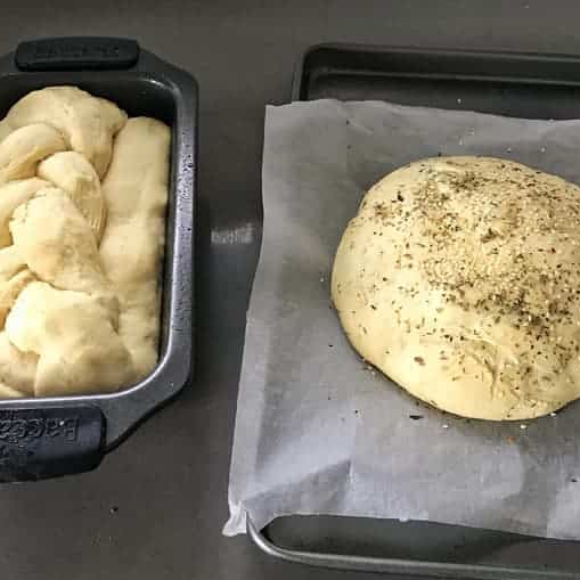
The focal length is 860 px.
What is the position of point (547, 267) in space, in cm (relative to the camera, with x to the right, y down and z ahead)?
(20, -2, 67)

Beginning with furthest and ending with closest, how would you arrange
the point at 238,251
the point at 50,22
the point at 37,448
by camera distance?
the point at 50,22 > the point at 238,251 > the point at 37,448

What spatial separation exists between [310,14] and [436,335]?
0.51m

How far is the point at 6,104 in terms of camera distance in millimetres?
766

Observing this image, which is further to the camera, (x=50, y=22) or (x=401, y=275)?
(x=50, y=22)

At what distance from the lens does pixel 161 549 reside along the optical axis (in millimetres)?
618

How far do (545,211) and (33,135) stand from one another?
0.42 meters

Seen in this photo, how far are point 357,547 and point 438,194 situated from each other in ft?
0.97

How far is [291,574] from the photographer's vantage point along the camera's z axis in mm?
608

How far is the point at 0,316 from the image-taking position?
0.63 meters

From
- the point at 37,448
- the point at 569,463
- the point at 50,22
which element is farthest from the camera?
the point at 50,22

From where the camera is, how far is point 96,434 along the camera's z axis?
1.76 feet

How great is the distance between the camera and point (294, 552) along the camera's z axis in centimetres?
60

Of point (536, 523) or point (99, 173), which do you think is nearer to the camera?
point (536, 523)

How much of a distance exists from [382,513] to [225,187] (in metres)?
0.37

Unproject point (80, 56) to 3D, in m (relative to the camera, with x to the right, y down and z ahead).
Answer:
(-0.18, -0.21, 0.76)

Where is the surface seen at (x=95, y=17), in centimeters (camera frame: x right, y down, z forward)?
(-22, -31, 100)

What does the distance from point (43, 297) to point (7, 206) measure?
108 millimetres

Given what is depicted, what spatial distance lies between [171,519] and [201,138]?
41cm

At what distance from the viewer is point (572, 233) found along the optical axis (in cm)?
69

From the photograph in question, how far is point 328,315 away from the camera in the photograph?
718 millimetres

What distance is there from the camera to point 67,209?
67cm
